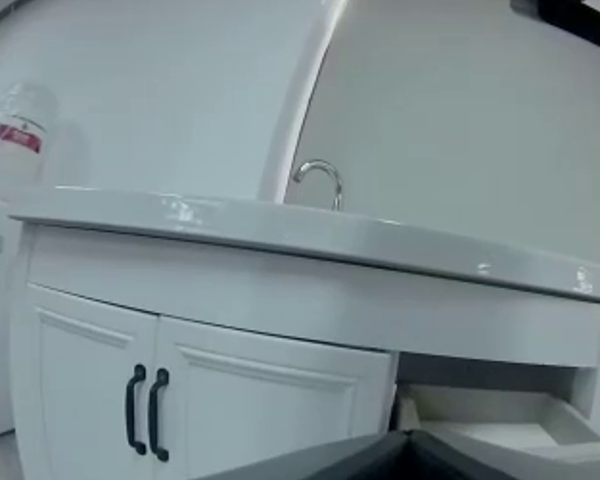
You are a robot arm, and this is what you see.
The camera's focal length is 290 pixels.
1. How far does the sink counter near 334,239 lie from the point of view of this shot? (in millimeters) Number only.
315
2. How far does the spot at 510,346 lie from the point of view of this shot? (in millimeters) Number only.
260
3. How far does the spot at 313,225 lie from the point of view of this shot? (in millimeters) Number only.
322
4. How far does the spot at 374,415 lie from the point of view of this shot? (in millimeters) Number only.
283
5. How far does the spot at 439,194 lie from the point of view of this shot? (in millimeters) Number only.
967
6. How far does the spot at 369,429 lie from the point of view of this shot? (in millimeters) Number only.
280
